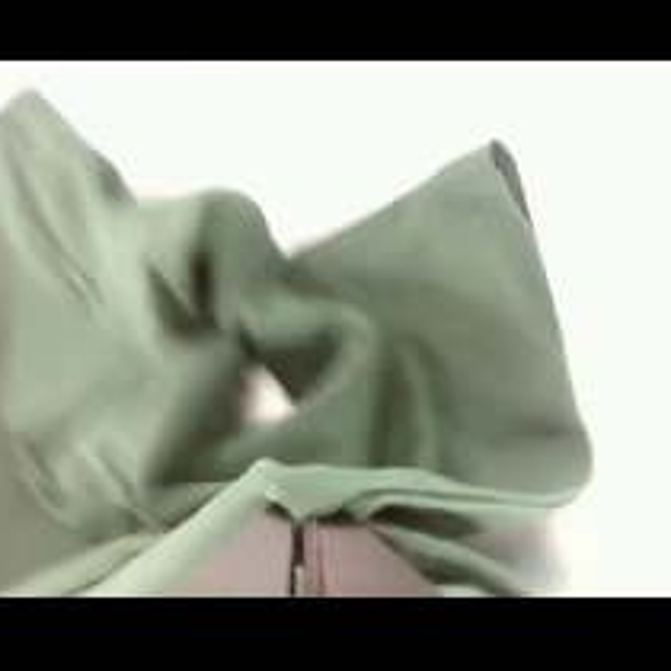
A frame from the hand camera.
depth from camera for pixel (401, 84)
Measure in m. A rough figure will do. roughly 0.27 metres
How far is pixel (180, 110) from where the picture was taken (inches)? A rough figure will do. roughly 13 inches
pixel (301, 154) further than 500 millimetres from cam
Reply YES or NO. NO
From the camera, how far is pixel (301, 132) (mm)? roughly 295 millimetres
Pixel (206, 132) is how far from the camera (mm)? roughly 321 millimetres
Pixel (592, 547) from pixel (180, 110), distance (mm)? roughly 246 millimetres
